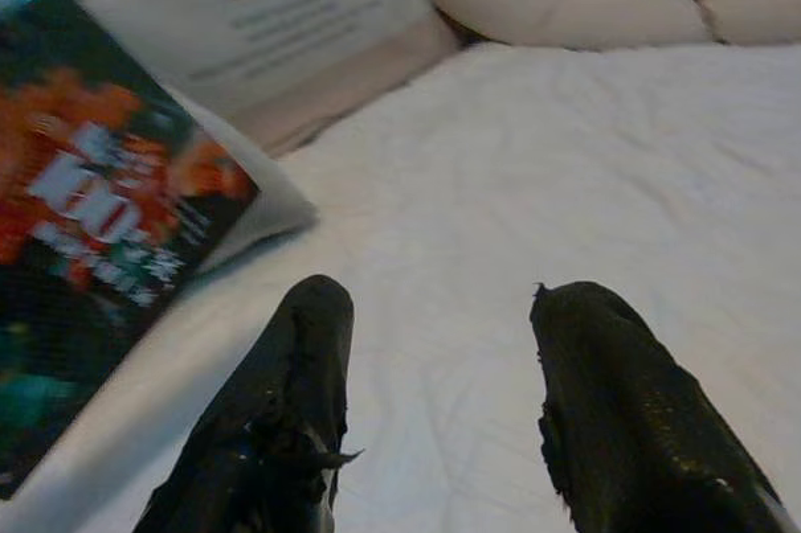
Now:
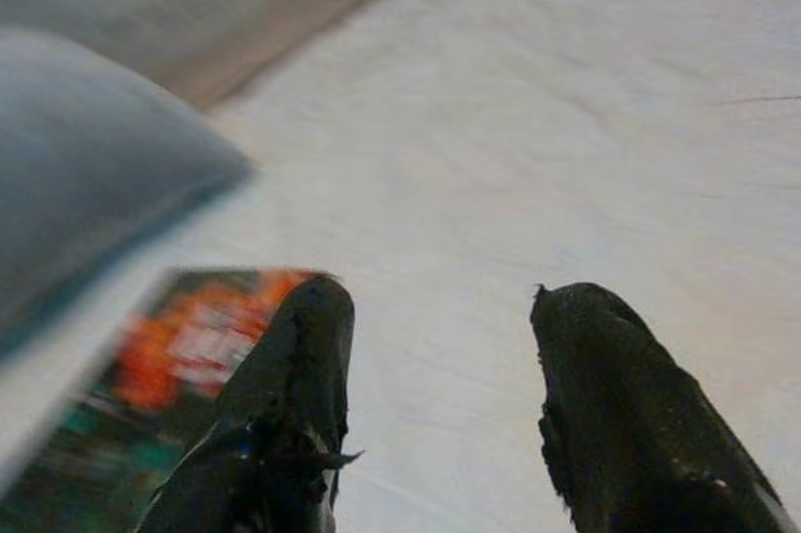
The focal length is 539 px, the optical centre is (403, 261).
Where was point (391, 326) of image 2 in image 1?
[445, 389]
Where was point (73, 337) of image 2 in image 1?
[138, 365]
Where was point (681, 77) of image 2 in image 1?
[744, 167]
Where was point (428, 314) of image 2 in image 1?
[482, 381]
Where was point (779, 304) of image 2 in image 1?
out of view
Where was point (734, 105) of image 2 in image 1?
[800, 200]
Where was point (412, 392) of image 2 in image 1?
[464, 460]
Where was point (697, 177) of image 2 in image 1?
[760, 270]
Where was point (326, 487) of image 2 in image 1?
on the gripper
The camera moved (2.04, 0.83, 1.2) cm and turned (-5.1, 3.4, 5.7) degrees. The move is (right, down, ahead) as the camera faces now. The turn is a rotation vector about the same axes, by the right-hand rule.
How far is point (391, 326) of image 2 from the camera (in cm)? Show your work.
Same point in image 1: (445, 389)
Lens distortion: small
With the camera's turn undone = (445, 389) rotated by (5.1, -3.4, -5.7) degrees = (422, 336)
Shift in x = 422 - 391 = 31 px
Pixels from centre = 422 - 403 = 19 px
Depth = (focal length × move right - pixels from centre × move ahead) / shift = (539 × 2.04 - 19 × 1.2) / 31 = (1099.56 - 22.8) / 31 = 1076.76 / 31 = 34.7 cm
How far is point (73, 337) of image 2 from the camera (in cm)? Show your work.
Same point in image 1: (138, 365)
Lens distortion: small
With the camera's turn undone = (138, 365) rotated by (5.1, -3.4, -5.7) degrees = (111, 346)
Shift in x = 111 - 73 = 38 px
Pixels from centre = 111 - 403 = -292 px
Depth = (focal length × move right - pixels from centre × move ahead) / shift = (539 × 2.04 - (-292) × 1.2) / 38 = (1099.56 - (-350.4)) / 38 = 1449.96 / 38 = 38.2 cm
